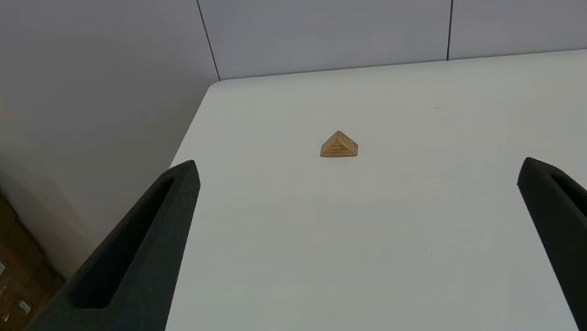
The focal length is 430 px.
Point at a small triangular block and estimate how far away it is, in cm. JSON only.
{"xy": [339, 145], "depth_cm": 53.8}
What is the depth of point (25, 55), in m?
0.731
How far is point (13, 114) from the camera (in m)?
0.815
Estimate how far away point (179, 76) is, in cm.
75.1
